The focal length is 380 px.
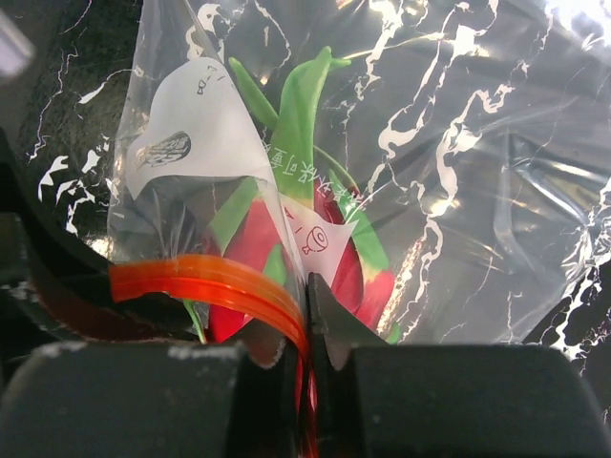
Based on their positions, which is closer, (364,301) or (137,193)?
(137,193)

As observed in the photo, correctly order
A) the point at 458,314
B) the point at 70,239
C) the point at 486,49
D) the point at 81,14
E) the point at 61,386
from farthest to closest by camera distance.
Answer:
the point at 458,314, the point at 486,49, the point at 81,14, the point at 70,239, the point at 61,386

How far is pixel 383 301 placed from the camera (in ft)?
0.828

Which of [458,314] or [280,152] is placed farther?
[458,314]

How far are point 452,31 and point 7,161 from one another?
242 mm

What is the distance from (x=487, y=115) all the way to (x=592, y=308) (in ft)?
0.549

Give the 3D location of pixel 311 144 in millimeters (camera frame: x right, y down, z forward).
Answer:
(1, -53, 224)

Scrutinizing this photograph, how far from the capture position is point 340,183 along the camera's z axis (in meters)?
0.241

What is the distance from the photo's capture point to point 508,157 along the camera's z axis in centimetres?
25.0

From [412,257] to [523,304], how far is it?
0.309 feet

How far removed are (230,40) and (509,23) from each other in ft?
0.576

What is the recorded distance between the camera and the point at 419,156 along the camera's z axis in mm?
244

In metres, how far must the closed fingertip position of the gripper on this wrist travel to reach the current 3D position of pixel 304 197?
0.072

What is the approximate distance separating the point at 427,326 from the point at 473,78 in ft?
0.556

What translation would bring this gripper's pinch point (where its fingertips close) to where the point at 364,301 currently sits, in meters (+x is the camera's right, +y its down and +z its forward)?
(0.038, 0.026, 0.099)

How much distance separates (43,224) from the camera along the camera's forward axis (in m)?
0.120

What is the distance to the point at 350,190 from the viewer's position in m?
0.243

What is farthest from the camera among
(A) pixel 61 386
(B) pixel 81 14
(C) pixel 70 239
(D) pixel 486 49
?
(D) pixel 486 49

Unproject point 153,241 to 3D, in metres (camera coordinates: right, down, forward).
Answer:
(-0.095, 0.005, 0.227)

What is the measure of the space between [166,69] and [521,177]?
240mm

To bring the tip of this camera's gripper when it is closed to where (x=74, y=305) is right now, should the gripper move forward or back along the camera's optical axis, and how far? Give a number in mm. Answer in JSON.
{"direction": "back", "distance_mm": 39}

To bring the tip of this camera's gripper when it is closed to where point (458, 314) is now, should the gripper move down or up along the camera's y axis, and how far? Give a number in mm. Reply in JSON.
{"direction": "down", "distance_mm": 39}

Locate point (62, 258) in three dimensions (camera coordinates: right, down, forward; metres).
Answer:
(-0.086, 0.009, 0.129)

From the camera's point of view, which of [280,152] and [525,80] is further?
[525,80]

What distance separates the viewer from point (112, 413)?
0.100 feet

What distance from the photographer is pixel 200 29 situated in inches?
8.55

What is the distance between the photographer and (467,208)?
0.253 metres
